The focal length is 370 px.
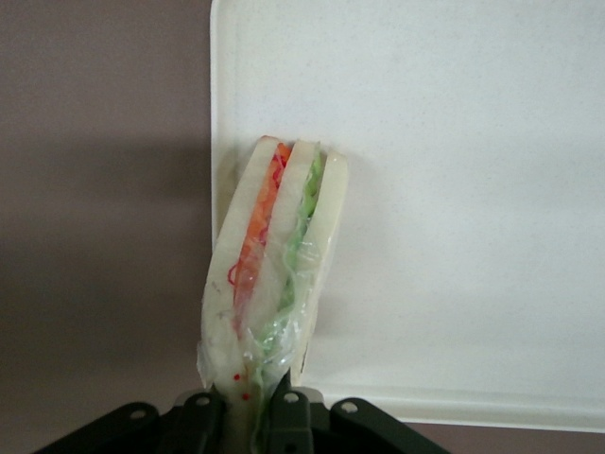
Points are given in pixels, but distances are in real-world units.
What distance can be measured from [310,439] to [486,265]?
0.582 feet

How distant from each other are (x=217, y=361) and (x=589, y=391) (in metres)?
0.27

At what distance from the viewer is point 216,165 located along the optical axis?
0.684 ft

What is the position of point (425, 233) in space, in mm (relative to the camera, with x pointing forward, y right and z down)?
(219, 72, 1)

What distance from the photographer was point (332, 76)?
0.633 ft

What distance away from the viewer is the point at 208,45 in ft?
0.63

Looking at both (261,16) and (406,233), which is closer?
(261,16)

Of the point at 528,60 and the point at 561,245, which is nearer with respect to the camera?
the point at 528,60

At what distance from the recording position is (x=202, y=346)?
0.12m

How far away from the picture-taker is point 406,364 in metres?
0.25

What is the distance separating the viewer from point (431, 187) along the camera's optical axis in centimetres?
21.0

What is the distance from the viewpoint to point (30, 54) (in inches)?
7.61

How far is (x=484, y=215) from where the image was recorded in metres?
0.21

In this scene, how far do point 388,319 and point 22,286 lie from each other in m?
0.24

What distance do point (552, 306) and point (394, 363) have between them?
0.11 metres

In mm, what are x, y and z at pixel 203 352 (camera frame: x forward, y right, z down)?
(123, -34, 41)

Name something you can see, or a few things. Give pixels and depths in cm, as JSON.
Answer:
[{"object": "sandwich", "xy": [272, 274], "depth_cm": 13.3}]

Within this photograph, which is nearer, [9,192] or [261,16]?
[261,16]
